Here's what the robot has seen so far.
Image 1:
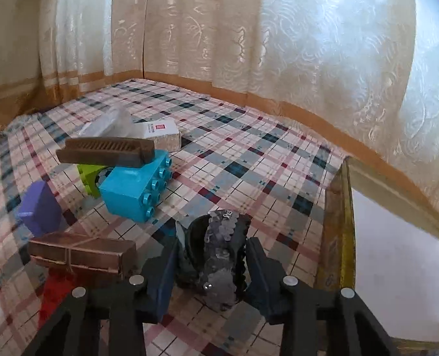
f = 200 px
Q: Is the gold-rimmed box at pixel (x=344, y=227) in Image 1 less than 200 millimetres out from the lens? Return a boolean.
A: true
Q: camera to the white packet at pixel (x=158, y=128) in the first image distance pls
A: 225 millimetres
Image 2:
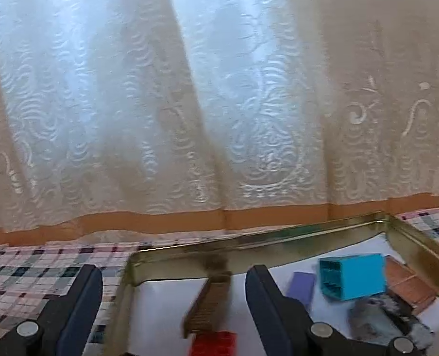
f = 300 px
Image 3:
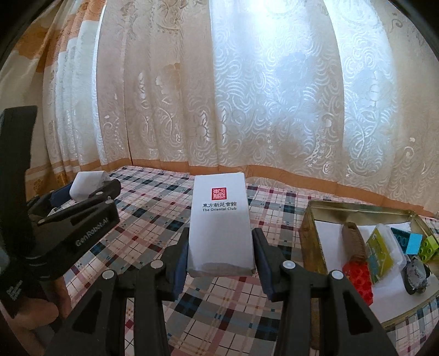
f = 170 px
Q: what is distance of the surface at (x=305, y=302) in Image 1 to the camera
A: 60 millimetres
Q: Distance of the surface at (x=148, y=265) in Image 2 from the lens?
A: 277 millimetres
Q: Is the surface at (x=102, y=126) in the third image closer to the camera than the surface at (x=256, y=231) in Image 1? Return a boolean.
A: false
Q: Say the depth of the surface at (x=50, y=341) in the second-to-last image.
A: 61 millimetres
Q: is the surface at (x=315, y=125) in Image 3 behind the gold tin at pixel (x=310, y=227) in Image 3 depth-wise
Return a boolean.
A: true
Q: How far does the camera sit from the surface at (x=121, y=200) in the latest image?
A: 323 millimetres
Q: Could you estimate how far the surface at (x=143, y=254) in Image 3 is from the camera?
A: 200 millimetres
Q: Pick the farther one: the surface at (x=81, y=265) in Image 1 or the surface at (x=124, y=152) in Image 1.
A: the surface at (x=124, y=152) in Image 1
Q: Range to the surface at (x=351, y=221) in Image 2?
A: 311 millimetres
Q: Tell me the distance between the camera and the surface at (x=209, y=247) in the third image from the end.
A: 105 millimetres
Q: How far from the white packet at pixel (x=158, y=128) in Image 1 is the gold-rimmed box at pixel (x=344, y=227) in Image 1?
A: 217 millimetres
